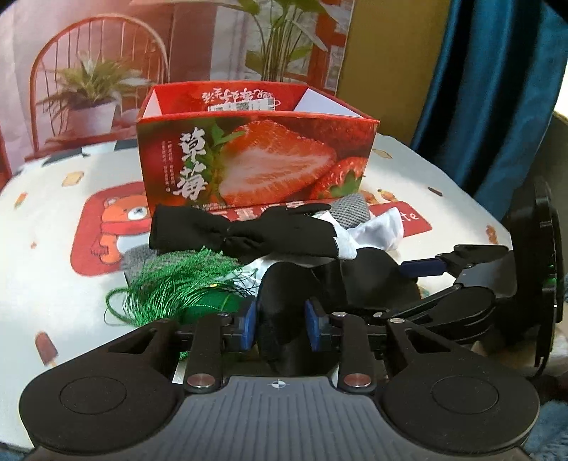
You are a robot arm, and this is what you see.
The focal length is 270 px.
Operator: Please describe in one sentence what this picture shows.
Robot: Black robotic grippers are positioned over a patterned table holding a pile of dark, grey, white and green items in front of a box printed with strawberries, with a chair, plants and curtains in the background.
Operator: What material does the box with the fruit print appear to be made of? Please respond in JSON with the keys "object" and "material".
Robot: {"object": "box with the fruit print", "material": "cardboard"}
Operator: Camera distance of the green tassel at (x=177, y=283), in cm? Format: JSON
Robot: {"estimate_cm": 17.4}
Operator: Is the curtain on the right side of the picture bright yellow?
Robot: No, it is blue.
